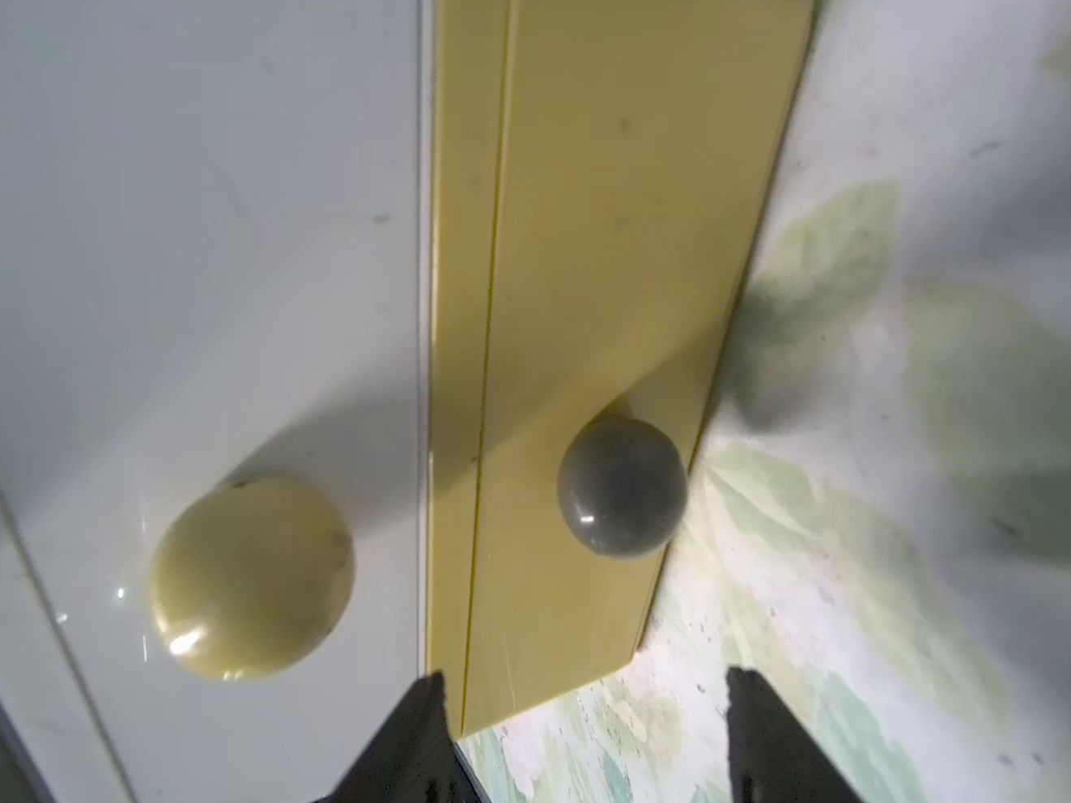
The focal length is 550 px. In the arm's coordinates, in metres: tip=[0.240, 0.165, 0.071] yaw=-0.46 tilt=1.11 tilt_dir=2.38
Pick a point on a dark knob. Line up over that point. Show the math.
Dark knob: pixel (622, 500)
Where the gripper would land: (814, 603)
Error right in the image ≈ -0.016 m
Error up in the image ≈ 0.024 m
Image right, in the arm's axes = (cos(yaw), sin(yaw)) = (cos(-0.46), sin(-0.46)) = (0.896, -0.444)
Image up, in the arm's axes = (-sin(yaw), cos(yaw)) = (0.444, 0.896)
Move = error right * image right + error up * image up = -0.016 * (0.896, -0.444) + 0.024 * (0.444, 0.896) = (-0.004, 0.029) m
New position = tip + move = (0.240, 0.165) + (-0.004, 0.029) = (0.236, 0.194) m
Distance to move = sqrt((-0.004)^2 + 0.029^2) = 0.029 m
Lined up to begin with (within 0.02 m)? 0.029 >= 0.02, so no
